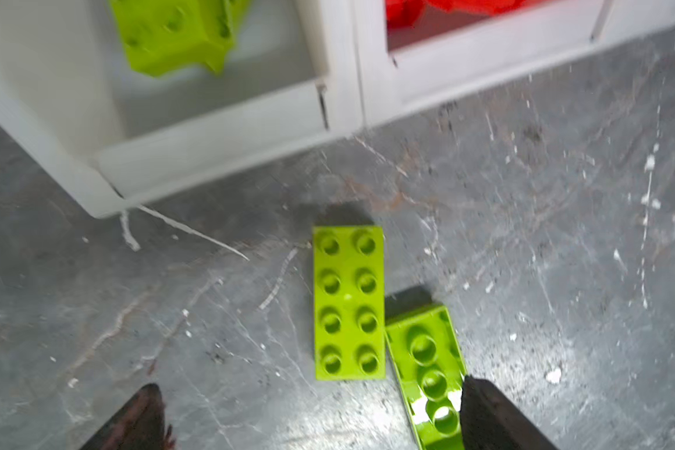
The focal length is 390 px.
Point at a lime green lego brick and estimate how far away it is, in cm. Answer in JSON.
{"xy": [345, 248], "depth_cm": 17.5}
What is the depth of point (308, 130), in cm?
16.2
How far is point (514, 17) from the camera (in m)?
0.156
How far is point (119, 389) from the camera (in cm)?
19.2
